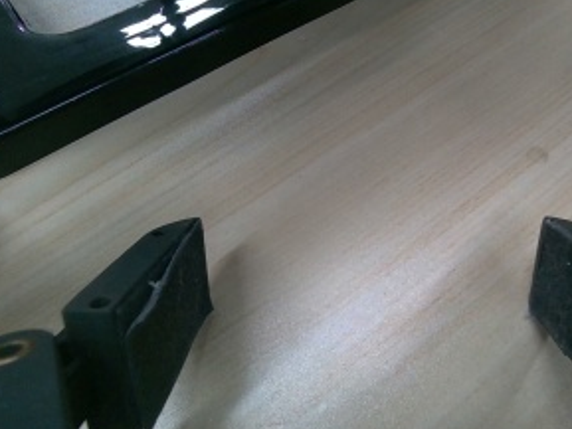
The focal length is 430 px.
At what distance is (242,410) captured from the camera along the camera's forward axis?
9.4 centimetres

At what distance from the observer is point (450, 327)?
97mm

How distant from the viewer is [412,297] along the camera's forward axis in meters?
0.102

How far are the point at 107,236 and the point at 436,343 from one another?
3.44 inches

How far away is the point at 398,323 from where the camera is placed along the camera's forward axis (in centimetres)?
9.9

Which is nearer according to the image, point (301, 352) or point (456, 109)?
point (301, 352)

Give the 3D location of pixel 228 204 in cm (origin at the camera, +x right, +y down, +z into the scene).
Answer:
(-1.5, -0.3, 11.9)

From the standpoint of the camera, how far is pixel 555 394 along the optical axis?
3.47 inches

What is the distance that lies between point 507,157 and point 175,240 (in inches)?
3.73

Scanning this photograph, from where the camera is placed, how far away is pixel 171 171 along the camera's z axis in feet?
0.414

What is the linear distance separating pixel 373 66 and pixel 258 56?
3.9 cm

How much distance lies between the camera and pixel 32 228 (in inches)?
4.75

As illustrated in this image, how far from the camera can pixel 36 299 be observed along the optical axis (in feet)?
0.363

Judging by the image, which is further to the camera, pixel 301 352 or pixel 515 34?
pixel 515 34

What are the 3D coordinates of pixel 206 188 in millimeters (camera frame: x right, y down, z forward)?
(-22, -7, 123)

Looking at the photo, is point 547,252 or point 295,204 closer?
point 547,252

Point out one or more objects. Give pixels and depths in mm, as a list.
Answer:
- pale wooden bench [404, 127]: 127 mm

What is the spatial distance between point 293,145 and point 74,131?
2.55 inches
